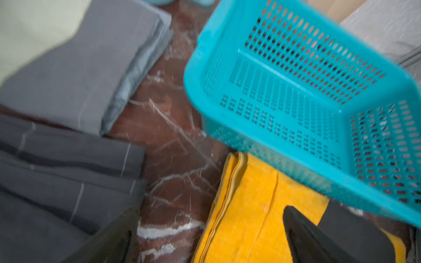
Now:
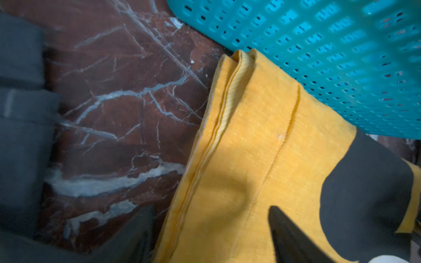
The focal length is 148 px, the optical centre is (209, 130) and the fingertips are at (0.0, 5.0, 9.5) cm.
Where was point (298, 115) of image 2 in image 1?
[277, 193]
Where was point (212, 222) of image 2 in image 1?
out of view
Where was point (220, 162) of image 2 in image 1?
[227, 224]
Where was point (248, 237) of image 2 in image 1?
out of view
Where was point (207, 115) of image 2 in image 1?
[219, 193]
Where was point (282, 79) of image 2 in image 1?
[265, 170]
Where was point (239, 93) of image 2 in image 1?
[238, 180]
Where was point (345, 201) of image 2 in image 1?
out of view
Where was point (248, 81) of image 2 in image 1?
[243, 174]
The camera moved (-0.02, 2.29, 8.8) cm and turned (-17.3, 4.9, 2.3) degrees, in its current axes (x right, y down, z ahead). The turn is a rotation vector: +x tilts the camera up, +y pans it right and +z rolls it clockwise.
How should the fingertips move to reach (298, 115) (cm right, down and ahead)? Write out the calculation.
Same point in image 1: (277, 193)
Lens distortion: small
Corrected for the turn = (277, 193) rotated by (17.3, -4.9, -2.3) degrees = (259, 142)
Parallax in x = 259 - 298 = -39 px
Pixels from centre = 259 - 209 = 50 px
Depth = (focal length · move right - pixels from centre · move ahead) / parallax = (148 · (-0.02) - 50 · 8.8) / (-39) = (-2.96 - 440) / (-39) = -442.96 / (-39) = 11.4 cm
Right of the camera = (x - centre x) · depth / focal length = (298 - 209) · 11.4 / 148 = 6.9 cm
Down from the camera = (y - centre y) · depth / focal length = (115 - 130) · 11.4 / 148 = -1.2 cm
From the fingertips = (right, down, depth) - fingertips = (6.9, -1.2, 11.4) - (0.0, 5.0, 9.5) = (6.9, -6.2, 1.9) cm
If I closed now, would that point be between the fingertips? no
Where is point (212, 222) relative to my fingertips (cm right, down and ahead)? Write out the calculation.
Same point in image 1: out of view, so can't triangulate
Depth ≈ 9.4 cm
Right of the camera ≈ 0.2 cm
Down from the camera ≈ 5.5 cm
From the fingertips = (right, down, depth) - fingertips = (0.2, 5.5, 9.4) - (0.0, 5.0, 9.5) = (0.2, 0.5, -0.1) cm
If I closed now, would that point be between the fingertips? yes
